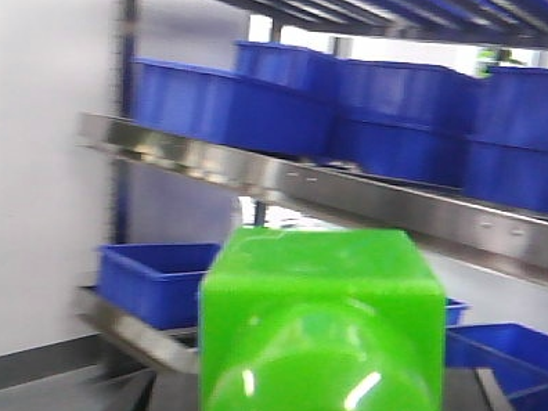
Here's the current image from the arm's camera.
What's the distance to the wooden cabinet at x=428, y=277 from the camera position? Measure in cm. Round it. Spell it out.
Not in the image.
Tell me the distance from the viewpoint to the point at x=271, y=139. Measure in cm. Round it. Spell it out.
One hundred seventy-seven centimetres.
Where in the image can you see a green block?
x=321, y=378
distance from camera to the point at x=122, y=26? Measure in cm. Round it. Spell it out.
Two hundred twenty centimetres.
